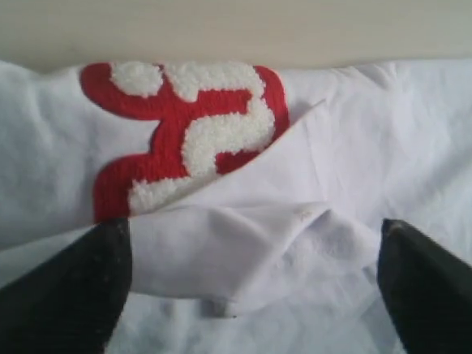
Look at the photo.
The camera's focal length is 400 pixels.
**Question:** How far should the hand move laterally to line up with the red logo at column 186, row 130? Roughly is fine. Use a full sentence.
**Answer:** Laterally, the red logo at column 186, row 130 lies away from the gripper tips by 3 centimetres left.

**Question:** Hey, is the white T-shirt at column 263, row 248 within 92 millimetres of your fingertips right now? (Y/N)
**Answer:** Y

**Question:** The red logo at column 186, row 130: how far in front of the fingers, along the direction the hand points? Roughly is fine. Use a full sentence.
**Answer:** In the gripper's forward direction, the gap from the tips to the red logo at column 186, row 130 measures 5 centimetres.

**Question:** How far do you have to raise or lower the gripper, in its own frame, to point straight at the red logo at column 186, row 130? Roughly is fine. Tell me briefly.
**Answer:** The gripper should go 2 centimetres up.

